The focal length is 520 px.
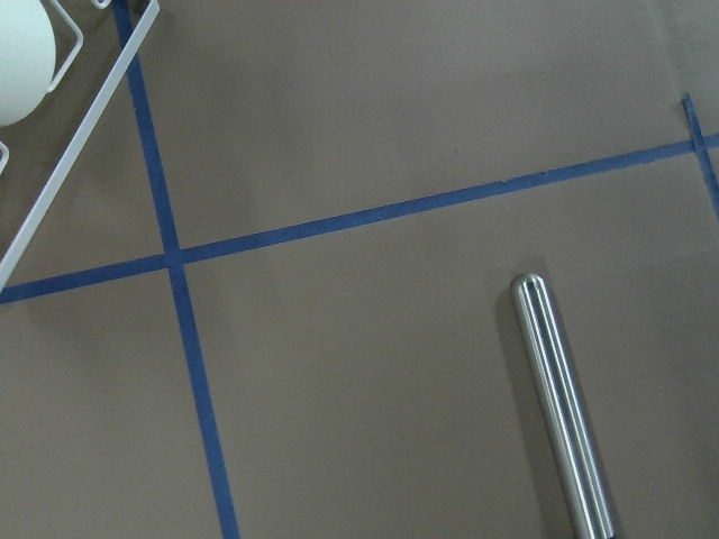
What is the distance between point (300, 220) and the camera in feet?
1.15

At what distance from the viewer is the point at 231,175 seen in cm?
34.7

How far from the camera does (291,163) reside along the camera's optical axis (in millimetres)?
354

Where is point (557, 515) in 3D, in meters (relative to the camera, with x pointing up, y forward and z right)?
(-0.165, 0.353, 0.134)

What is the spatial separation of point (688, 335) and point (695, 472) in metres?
0.10

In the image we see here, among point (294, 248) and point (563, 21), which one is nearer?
point (294, 248)

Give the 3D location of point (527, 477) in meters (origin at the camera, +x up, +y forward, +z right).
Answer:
(-0.139, 0.353, 0.113)

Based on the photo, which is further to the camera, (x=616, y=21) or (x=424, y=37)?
(x=616, y=21)

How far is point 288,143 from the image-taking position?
35.5 centimetres

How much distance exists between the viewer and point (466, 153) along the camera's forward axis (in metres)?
0.37

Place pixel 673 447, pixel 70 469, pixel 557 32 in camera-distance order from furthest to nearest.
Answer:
pixel 557 32 > pixel 673 447 > pixel 70 469

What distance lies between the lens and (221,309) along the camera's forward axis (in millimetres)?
337

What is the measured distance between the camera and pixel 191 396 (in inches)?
12.92

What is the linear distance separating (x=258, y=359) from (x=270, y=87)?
18.5 cm

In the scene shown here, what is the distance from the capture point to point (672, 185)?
0.39 meters

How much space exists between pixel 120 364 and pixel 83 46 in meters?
0.21

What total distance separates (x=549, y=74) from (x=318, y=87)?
17.4 centimetres

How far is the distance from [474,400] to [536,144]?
0.19 meters

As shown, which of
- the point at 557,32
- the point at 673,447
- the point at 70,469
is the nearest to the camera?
the point at 70,469

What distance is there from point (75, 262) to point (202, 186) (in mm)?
91

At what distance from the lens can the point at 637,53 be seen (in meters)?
0.40

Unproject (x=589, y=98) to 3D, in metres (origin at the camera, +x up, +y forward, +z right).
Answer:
(0.131, 0.393, 0.172)
